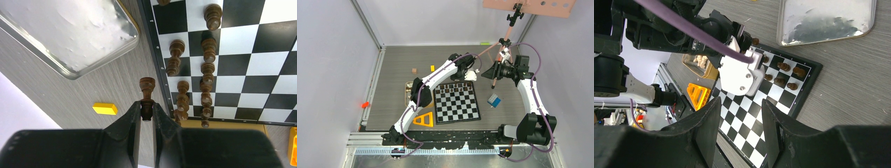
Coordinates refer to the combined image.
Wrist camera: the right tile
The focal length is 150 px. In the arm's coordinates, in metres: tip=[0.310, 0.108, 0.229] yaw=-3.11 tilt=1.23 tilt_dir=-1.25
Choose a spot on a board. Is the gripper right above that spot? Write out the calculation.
Board: at (748, 119)
Where the gripper would land: (807, 112)
Offset right in the picture ~ -0.144 m
Offset up in the picture ~ -0.012 m
Picture right, in the arm's axes = (cos(yaw), sin(yaw)) = (cos(-3.11), sin(-3.11)) = (-1.000, -0.032)
Picture up, in the arm's axes = (-sin(yaw), cos(yaw)) = (0.032, -1.000)
Move = offset right * picture right + offset up * picture up = -0.144 * (-1.000, -0.032) + (-0.012) * (0.032, -1.000) = (0.144, 0.017) m
Target = tip + move = (0.310, 0.108) + (0.144, 0.017) = (0.454, 0.125) m
Length of the move = sqrt(0.144**2 + 0.017**2) = 0.145 m
Lined up (within 0.02 m)? 0.145 >= 0.02, so no
